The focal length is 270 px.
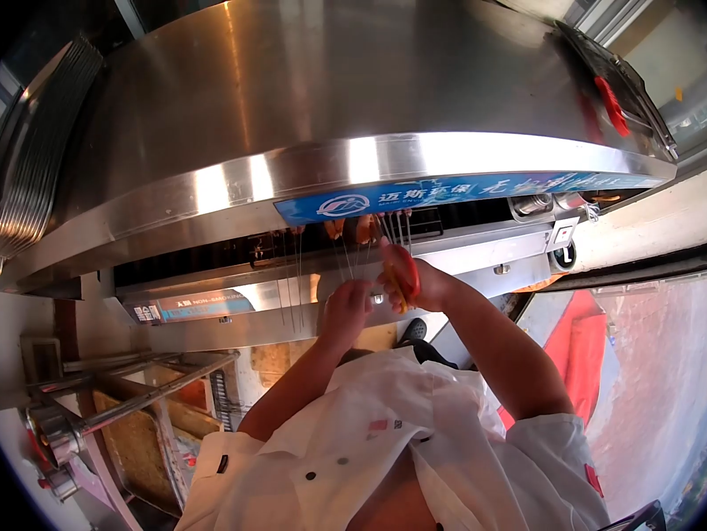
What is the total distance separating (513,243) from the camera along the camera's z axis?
0.649 meters

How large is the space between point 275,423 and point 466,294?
1.177ft

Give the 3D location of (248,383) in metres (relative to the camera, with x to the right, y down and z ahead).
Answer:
(-0.663, 0.741, 1.494)

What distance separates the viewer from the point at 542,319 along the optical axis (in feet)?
5.422

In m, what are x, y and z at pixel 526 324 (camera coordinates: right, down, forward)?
(1.216, 0.433, 1.610)

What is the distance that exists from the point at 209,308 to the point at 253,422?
324 millimetres

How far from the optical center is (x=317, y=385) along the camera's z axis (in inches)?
16.35

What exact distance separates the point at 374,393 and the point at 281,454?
164mm

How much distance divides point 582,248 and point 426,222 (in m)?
1.127

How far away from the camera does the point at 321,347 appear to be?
1.423 ft

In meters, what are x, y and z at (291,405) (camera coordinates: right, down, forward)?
(-0.103, 0.228, 0.392)

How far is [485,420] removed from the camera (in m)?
0.355

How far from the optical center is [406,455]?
23.8 centimetres

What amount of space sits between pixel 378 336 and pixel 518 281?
840 millimetres

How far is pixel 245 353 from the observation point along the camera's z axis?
148.2cm

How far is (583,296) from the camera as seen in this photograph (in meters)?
1.726

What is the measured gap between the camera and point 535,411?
28.1 centimetres
